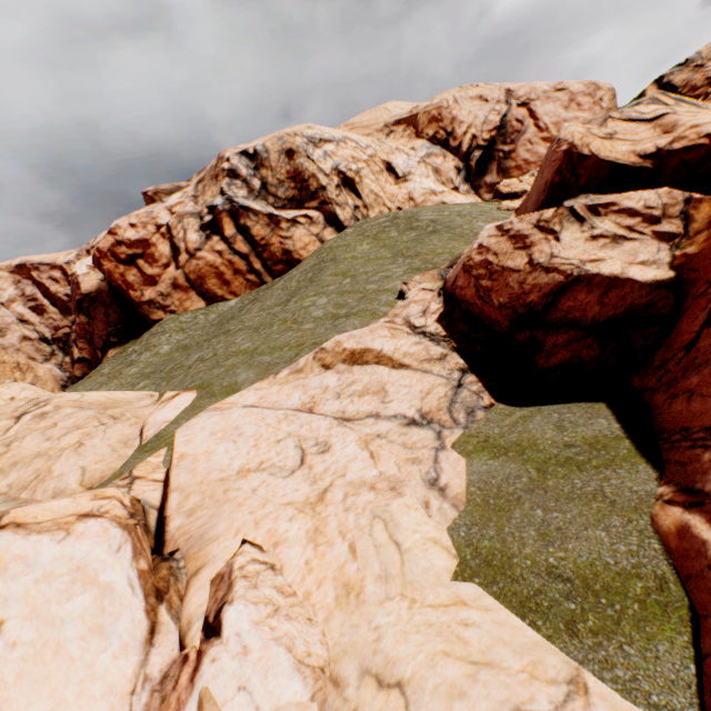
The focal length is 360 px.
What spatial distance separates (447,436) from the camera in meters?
9.19

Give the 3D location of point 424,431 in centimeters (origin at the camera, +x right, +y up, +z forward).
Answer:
(183, -200, 935)

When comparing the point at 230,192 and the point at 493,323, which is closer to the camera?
the point at 493,323

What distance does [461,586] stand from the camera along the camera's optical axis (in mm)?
5766

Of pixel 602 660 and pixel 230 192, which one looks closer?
pixel 602 660

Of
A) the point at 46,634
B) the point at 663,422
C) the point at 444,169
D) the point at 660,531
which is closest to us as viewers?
the point at 46,634

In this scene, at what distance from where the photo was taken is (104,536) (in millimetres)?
5230

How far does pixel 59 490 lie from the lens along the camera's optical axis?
438 inches

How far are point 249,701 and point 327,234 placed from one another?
35740 mm

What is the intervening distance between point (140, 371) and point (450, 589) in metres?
27.9

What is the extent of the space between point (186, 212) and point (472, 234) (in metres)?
27.8

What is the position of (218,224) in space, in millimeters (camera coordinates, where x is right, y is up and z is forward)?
(-13255, 12611, 34344)

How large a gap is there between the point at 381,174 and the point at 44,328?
5395cm

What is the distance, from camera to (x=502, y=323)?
10445mm

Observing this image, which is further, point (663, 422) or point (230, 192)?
point (230, 192)

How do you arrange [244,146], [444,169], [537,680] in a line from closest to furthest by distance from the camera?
[537,680] < [244,146] < [444,169]

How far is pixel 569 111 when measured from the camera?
158 ft

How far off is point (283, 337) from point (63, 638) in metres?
13.8

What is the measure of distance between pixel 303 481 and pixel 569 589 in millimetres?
5182

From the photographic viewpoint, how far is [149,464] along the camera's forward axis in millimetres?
10516

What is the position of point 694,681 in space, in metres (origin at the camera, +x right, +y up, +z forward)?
(3.54, -3.40, 3.71)

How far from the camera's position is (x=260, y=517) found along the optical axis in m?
6.94

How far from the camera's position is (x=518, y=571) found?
5.61 m
